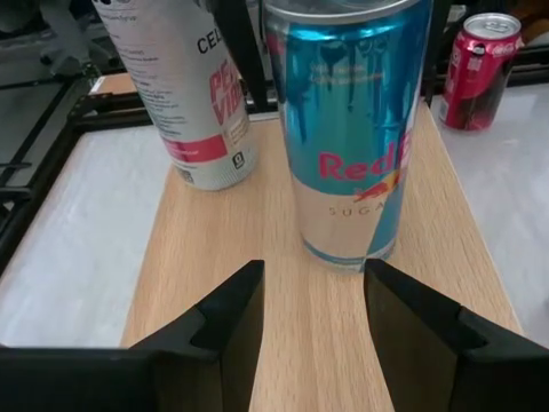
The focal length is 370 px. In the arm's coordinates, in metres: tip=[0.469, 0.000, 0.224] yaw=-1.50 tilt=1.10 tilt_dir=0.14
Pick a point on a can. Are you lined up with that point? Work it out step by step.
Can: pixel (349, 131)
Going straight down, the gripper lands at: (323, 365)
Offset right in the picture: about 0.017 m
Offset up in the picture: about 0.045 m
Picture right, in the arm's axes = (cos(yaw), sin(yaw)) = (cos(-1.50), sin(-1.50)) = (0.071, -0.997)
Picture up, in the arm's axes = (-sin(yaw), cos(yaw)) = (0.997, 0.071)
Move = offset right * picture right + offset up * picture up = 0.017 * (0.071, -0.997) + 0.045 * (0.997, 0.071) = (0.046, -0.014) m
Target = tip + move = (0.469, 0.000) + (0.046, -0.014) = (0.515, -0.014) m
Length of the move = sqrt(0.046^2 + (-0.014)^2) = 0.048 m
Lined up (within 0.02 m)? 0.048 >= 0.02, so no
